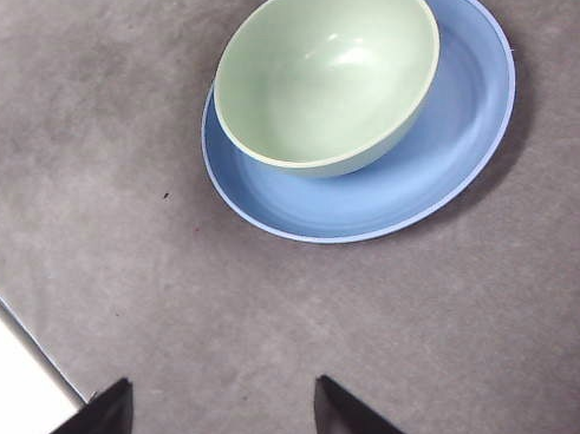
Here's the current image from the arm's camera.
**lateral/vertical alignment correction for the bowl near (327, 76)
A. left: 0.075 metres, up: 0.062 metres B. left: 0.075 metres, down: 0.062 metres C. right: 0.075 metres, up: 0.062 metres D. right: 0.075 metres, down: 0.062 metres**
C

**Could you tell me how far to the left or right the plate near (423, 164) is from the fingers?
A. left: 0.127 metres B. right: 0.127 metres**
B

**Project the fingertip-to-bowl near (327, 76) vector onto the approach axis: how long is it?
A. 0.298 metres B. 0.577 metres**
A

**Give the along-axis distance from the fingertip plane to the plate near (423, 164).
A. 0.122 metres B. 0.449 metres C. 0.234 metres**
C

